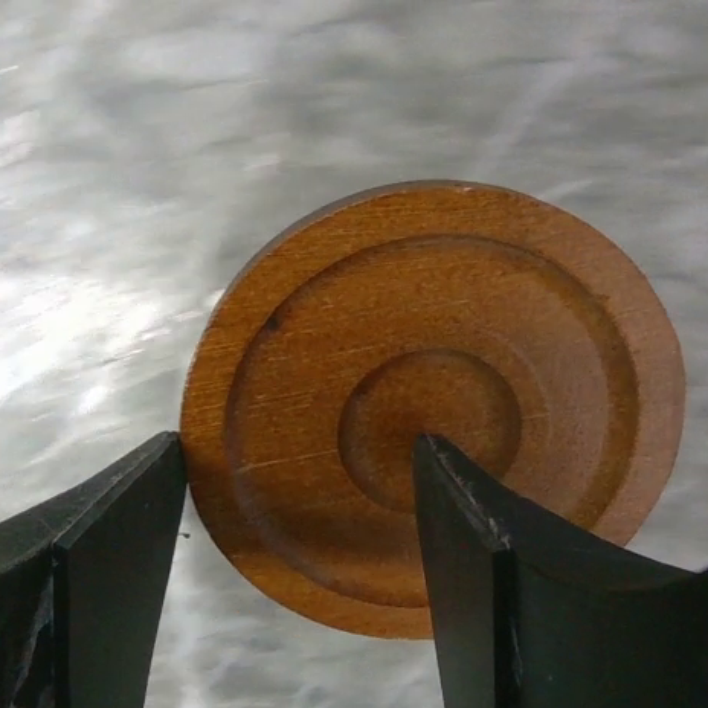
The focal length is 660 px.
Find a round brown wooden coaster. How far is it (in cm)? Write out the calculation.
Pixel: (440, 312)
Endpoints: (197, 509), (650, 291)
Span in the image = sqrt((650 - 197)^2 + (509 - 291)^2) = 503 px
Actual span: about 10.9 cm
Depth = focal length * actual span / span in the image = 660 * 10.9 / 503 = 14.3 cm
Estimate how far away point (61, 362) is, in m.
0.146
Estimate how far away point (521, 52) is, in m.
0.127
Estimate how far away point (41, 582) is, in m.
0.075
